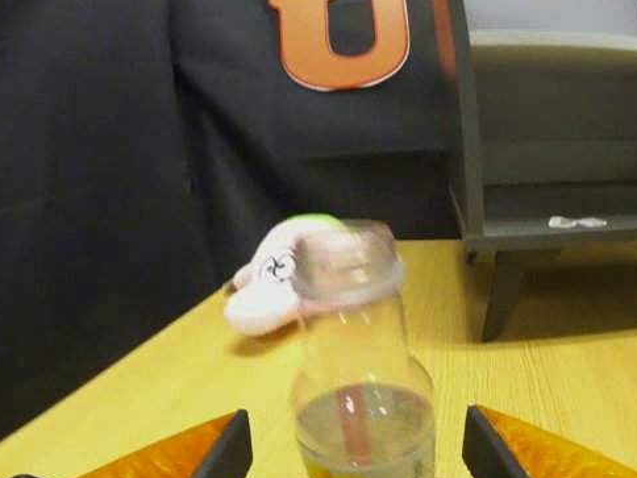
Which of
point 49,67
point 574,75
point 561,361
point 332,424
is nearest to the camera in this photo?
point 332,424

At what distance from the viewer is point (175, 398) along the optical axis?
1.234ft

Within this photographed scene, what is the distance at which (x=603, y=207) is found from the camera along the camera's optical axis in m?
0.397

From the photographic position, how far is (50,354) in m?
0.680

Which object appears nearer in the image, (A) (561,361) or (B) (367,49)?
(A) (561,361)

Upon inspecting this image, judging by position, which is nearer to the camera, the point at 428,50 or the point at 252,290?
the point at 252,290

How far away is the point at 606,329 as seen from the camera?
36.3 centimetres

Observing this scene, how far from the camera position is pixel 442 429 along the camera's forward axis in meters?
0.288

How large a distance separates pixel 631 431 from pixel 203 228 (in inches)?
38.03

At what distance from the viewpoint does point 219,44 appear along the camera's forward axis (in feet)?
2.696

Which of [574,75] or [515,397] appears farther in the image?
[574,75]

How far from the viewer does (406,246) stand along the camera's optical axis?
0.741 metres

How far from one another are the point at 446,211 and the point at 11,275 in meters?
0.846

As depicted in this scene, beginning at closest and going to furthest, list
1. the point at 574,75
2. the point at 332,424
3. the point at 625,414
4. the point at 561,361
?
the point at 332,424
the point at 625,414
the point at 561,361
the point at 574,75

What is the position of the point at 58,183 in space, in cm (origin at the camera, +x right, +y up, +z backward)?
(-50.7, 11.7, -69.8)

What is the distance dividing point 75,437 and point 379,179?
2.307 ft

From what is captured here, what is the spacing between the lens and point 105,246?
0.797m

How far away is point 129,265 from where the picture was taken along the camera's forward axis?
84.7 centimetres

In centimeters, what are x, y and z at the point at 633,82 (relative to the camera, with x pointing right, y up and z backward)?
(46.2, 26.9, -45.5)

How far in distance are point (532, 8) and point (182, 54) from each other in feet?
2.428

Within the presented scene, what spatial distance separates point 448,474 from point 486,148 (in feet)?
1.641

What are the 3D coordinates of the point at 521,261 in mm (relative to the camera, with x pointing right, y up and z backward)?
(195, -25, -371)

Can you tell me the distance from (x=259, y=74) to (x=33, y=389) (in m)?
0.864
